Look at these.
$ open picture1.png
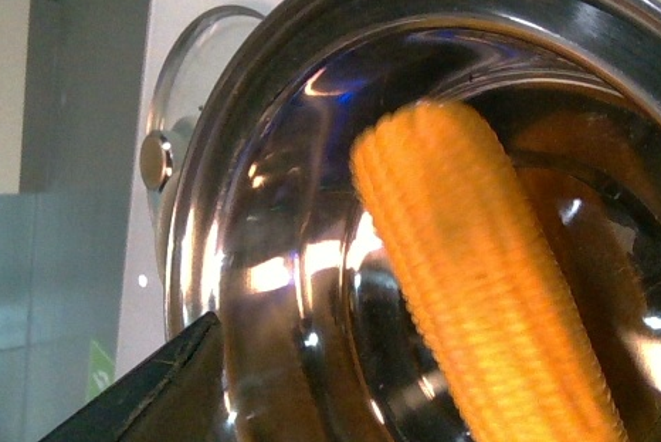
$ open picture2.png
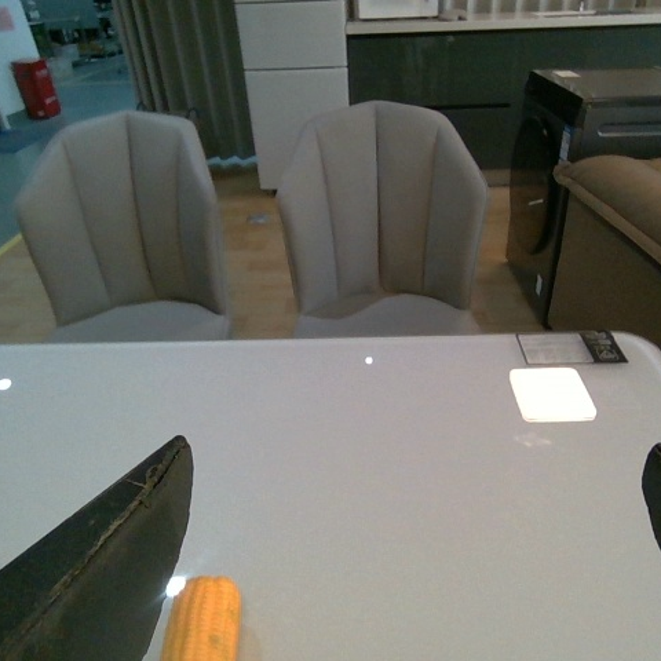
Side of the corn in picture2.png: left.
